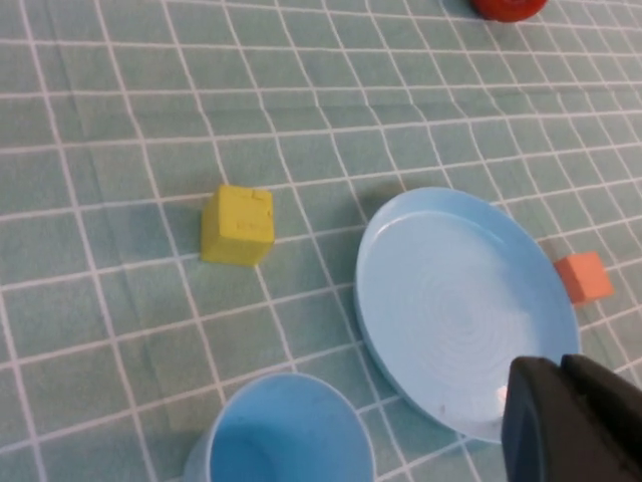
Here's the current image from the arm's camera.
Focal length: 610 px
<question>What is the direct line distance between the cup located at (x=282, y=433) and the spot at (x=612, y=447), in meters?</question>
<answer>0.248</answer>
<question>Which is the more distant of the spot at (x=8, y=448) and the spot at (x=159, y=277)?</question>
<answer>spot at (x=159, y=277)</answer>
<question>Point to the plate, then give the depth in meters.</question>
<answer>(x=461, y=302), 0.437 metres</answer>
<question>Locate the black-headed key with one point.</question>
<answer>not in view</answer>
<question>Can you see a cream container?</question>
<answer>no</answer>
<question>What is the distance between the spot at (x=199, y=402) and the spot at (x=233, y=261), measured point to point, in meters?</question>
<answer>0.085</answer>
